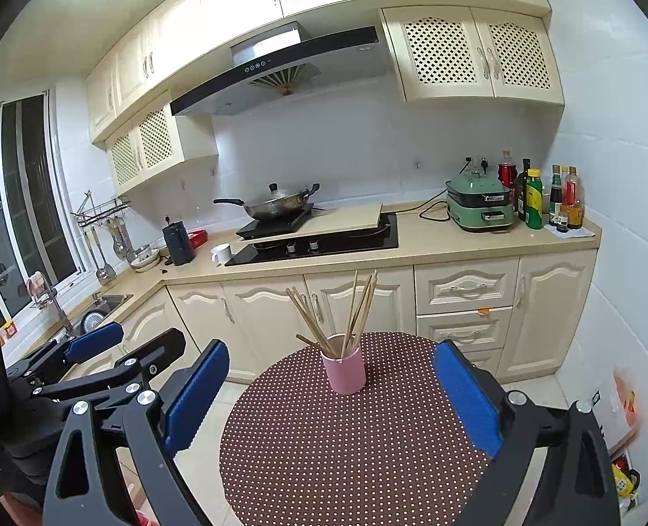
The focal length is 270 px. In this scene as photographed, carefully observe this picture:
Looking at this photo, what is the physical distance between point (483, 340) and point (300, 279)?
787 millimetres

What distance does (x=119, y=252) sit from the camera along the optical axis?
4.623 ft

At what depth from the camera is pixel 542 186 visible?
2.493 ft

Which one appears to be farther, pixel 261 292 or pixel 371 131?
pixel 371 131

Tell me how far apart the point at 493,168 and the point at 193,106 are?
143.1cm

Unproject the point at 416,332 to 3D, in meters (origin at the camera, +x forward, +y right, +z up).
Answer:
(0.991, 0.362, -0.272)

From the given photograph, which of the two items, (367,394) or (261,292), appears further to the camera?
(261,292)

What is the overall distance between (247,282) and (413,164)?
96.4 centimetres

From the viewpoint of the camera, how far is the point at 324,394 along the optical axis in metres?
0.523

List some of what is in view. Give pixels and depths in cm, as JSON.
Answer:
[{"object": "round table", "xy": [354, 464], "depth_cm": 35.9}, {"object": "pink cup", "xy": [344, 370], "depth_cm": 48.3}]

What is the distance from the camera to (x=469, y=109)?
3.346 feet

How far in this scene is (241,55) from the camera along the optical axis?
85.1 centimetres

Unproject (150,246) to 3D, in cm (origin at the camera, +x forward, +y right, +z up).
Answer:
(147.1, -112.3, 11.1)

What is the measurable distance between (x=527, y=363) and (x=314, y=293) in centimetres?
105.5

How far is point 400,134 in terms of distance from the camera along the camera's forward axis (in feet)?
3.876

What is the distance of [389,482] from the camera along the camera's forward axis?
31.2 centimetres

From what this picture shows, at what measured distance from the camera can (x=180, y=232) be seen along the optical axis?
1.290 meters

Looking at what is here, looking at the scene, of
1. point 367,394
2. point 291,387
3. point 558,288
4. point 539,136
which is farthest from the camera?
point 539,136
